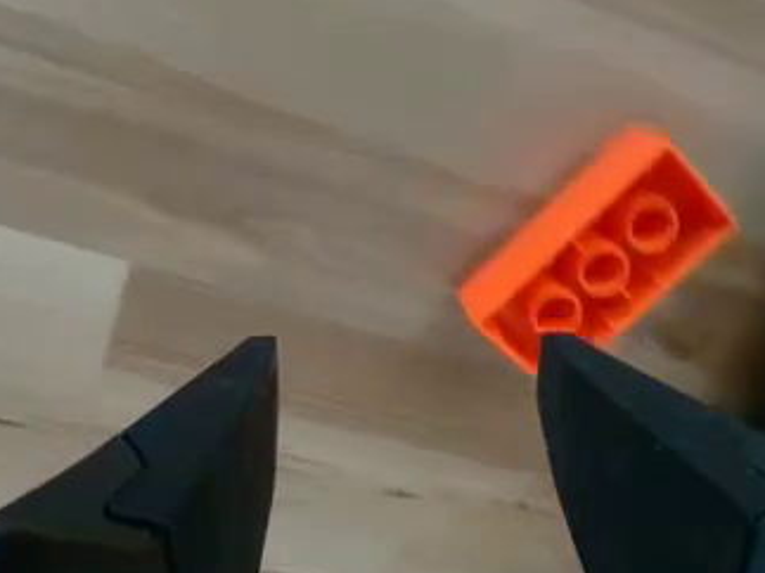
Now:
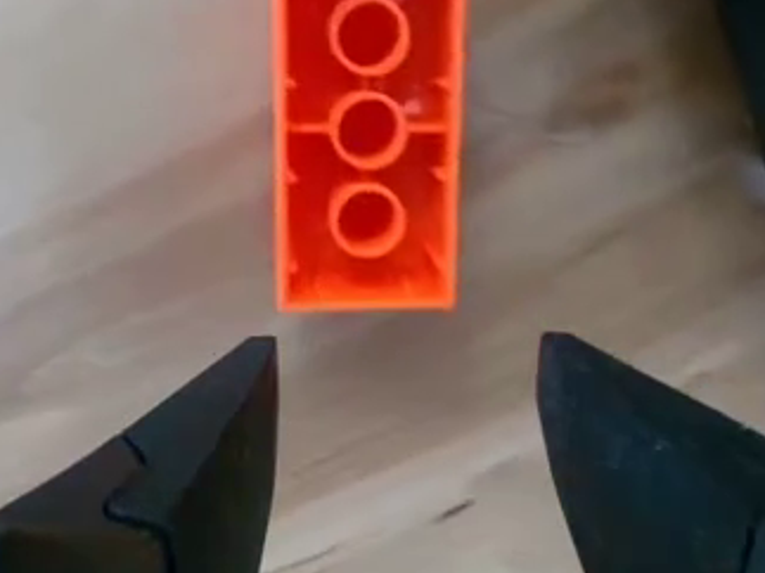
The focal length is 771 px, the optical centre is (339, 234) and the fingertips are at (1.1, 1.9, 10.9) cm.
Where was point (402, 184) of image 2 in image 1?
[588, 311]
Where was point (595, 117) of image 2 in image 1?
[674, 347]
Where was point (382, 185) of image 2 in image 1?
[580, 304]
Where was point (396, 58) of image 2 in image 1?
[651, 247]
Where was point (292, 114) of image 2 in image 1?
[579, 234]
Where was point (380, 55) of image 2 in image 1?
[644, 239]
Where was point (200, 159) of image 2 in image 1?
[473, 187]
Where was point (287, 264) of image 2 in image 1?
[496, 304]
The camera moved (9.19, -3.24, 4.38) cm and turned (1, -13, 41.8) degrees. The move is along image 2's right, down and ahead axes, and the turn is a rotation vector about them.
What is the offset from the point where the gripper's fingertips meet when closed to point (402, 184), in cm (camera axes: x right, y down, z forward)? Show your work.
Match in image 1: (588, 311)
Lens distortion: small
With the camera's turn undone = (588, 311) rotated by (-1, 13, -41.8) degrees = (776, 61)
Disparity in x = 776 - 402 = 374 px
Pixels from centre = 776 - 339 = 437 px
Depth = (focal length × move right - pixels from centre × move ahead) / disparity = (771 × 9.19 - 437 × 4.38) / 374 = (7085.49 - 1914.06) / 374 = 5171.43 / 374 = 13.8 cm
Right of the camera = (x - centre x) × depth / focal length = (402 - 339) × 13.8 / 771 = 1.1 cm
Down from the camera = (y - centre y) × depth / focal length = (184 - 234) × 13.8 / 771 = -0.9 cm
From the fingertips = (right, down, depth) - fingertips = (1.1, -0.9, 13.8) - (1.1, 1.9, 10.9) = (0.0, -2.8, 2.9) cm
Would the fingertips close on that exact spot? no
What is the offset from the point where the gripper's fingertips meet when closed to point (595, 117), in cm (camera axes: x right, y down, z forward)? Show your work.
Match in image 1: (674, 347)
Lens distortion: small
With the camera's turn undone = (674, 347) rotated by (-1, 13, -41.8) degrees = (887, 21)
Disparity in x = 887 - 595 = 292 px
Pixels from centre = 887 - 339 = 548 px
Depth = (focal length × move right - pixels from centre × move ahead) / disparity = (771 × 9.19 - 548 × 4.38) / 292 = (7085.49 - 2400.24) / 292 = 4685.25 / 292 = 16.0 cm
Right of the camera = (x - centre x) × depth / focal length = (595 - 339) × 16.0 / 771 = 5.3 cm
Down from the camera = (y - centre y) × depth / focal length = (117 - 234) × 16.0 / 771 = -2.4 cm
From the fingertips = (right, down, depth) - fingertips = (5.3, -2.4, 16.0) - (1.1, 1.9, 10.9) = (4.2, -4.3, 5.1) cm
Would the fingertips close on that exact spot? no
